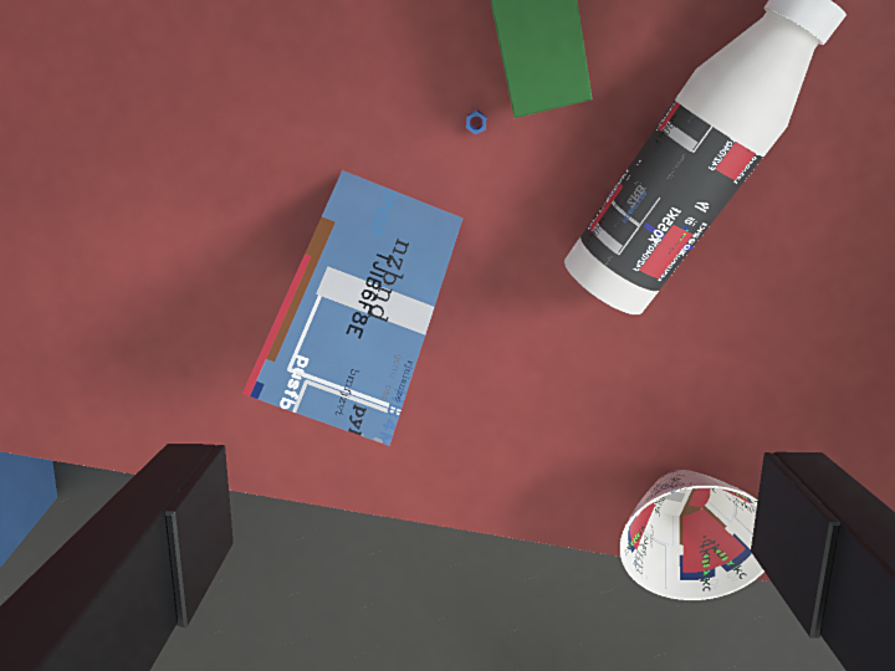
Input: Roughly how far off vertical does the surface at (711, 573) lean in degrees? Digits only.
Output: 28
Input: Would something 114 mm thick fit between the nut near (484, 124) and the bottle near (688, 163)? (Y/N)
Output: N
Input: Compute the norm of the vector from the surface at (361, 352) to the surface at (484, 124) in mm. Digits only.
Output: 129
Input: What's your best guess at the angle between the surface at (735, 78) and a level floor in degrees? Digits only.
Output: 42
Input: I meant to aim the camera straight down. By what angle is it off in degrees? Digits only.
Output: 28
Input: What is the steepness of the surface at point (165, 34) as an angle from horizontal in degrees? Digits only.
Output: 0
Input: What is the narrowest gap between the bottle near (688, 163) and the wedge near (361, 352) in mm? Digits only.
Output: 58
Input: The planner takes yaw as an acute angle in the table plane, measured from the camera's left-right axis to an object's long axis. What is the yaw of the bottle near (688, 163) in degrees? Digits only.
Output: 61
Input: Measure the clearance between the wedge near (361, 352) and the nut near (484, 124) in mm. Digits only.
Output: 45
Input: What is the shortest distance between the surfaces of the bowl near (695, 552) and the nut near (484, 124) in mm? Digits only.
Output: 222
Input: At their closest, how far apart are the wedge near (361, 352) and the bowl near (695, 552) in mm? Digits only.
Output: 157
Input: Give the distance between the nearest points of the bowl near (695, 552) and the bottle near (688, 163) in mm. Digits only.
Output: 106
